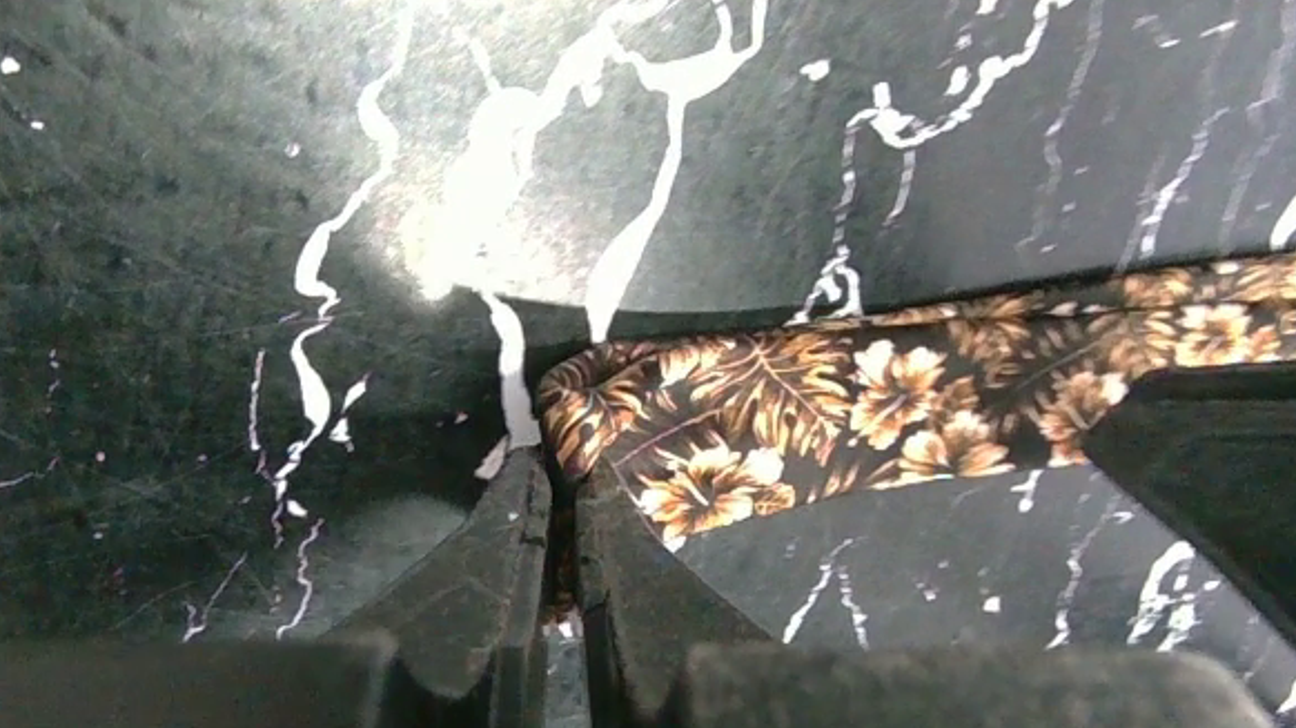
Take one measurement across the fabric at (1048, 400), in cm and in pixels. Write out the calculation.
Actual span ≈ 3.7 cm
Edge pixels: (1033, 290), (1057, 465)
Apparent span = sqrt((1057 - 1033)^2 + (465 - 290)^2) = 177 px
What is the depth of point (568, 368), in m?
0.150
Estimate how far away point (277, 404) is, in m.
0.138
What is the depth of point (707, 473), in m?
0.156
